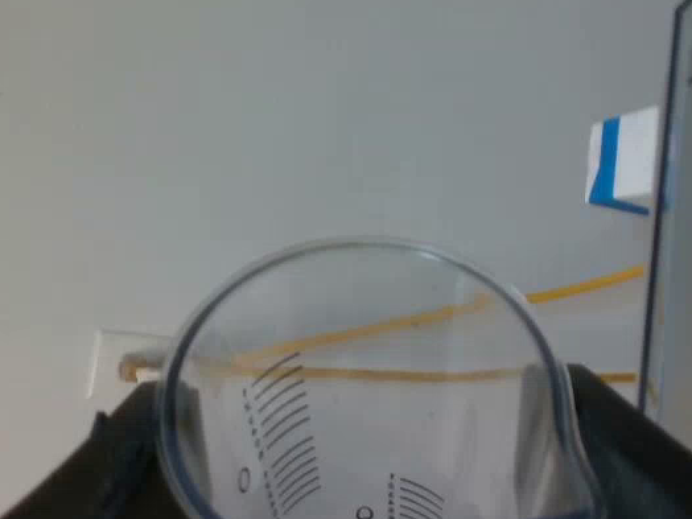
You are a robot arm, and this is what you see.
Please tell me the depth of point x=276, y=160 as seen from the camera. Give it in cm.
roughly 95.2cm
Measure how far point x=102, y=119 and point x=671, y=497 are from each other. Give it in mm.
roughly 885mm
